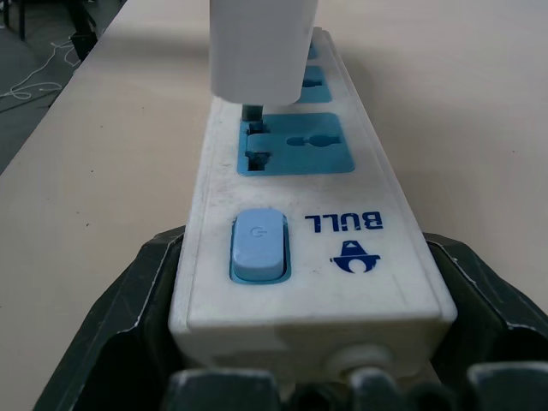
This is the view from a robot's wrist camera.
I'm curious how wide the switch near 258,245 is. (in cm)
1.2
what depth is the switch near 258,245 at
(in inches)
2.7
